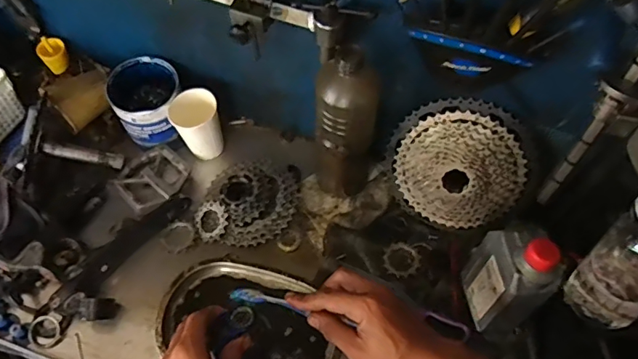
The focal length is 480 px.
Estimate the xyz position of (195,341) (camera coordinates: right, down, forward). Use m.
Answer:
(-0.116, 0.153, 0.455)

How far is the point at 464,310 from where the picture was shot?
0.612m

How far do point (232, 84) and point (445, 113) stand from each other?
0.319 meters

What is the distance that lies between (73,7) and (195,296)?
1.495ft

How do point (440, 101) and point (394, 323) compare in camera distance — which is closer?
point (394, 323)

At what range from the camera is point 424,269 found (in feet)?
2.132

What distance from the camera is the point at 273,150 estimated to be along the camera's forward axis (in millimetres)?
778

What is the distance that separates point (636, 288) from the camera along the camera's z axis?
546 mm

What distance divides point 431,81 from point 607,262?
0.968ft

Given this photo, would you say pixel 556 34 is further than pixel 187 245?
No

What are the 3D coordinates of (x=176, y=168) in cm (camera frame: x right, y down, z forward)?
(-21.6, -1.6, 72.9)

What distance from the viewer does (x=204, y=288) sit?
622 mm

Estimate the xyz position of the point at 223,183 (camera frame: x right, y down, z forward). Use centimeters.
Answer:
(-13.7, 0.6, 69.0)

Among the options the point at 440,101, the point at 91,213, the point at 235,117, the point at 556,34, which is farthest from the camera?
the point at 235,117

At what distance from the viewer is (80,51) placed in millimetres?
779

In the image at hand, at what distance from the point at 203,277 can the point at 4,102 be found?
0.412 metres

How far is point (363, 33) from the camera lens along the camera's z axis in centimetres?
57.8

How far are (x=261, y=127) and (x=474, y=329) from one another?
431mm

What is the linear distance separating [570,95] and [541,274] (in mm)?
208

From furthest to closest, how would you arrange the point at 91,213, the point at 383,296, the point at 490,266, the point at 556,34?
the point at 91,213 → the point at 490,266 → the point at 383,296 → the point at 556,34

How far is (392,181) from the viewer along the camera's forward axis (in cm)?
68.7

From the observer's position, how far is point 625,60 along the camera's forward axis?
44.0cm

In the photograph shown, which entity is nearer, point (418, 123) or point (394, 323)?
point (394, 323)
